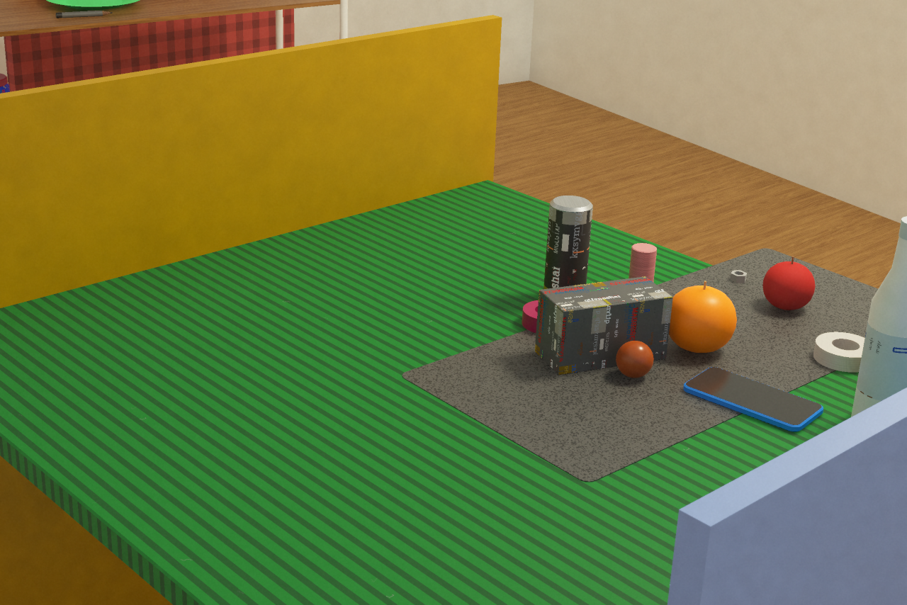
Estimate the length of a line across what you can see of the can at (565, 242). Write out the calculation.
Actual span ≈ 5.1 cm
Opposite edges: (547, 241), (589, 244)
Span in pixels = √((589 − 547)² + (244 − 241)²) = 42 px
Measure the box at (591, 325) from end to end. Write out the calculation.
Actual span ≈ 15.6 cm
Opposite edges: (535, 333), (670, 316)
Span in pixels = √((670 − 535)² + (333 − 316)²) = 136 px
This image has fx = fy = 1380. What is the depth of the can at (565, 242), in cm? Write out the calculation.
Depth = focal length × actual span / span in pixels = 1380 × 5.1 / 42 = 167.6 cm
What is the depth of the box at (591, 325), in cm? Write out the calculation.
Depth = focal length × actual span / span in pixels = 1380 × 15.6 / 136 = 158.3 cm
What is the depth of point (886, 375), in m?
1.436
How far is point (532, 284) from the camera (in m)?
1.802
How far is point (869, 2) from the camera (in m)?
4.162
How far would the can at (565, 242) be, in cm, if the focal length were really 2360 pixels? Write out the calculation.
Depth = focal length × actual span / span in pixels = 2360 × 5.1 / 42 = 286.6 cm
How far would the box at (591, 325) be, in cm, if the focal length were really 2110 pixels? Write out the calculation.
Depth = focal length × actual span / span in pixels = 2110 × 15.6 / 136 = 242.0 cm
